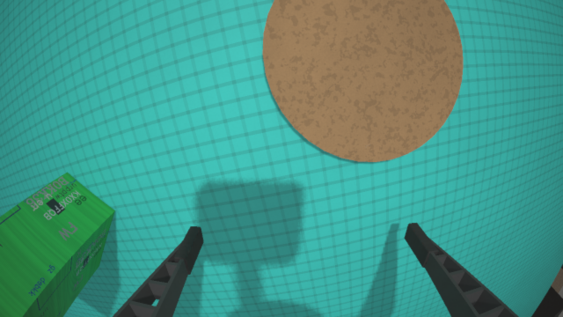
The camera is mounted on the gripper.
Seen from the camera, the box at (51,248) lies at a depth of 0.078 m.
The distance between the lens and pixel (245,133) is 0.117 m.
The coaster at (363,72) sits 0.105 m from the camera.
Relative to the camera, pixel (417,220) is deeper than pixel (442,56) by 0.035 m.
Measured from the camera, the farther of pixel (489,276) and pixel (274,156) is pixel (489,276).
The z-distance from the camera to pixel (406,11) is 0.095 m.
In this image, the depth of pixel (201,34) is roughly 0.101 m.
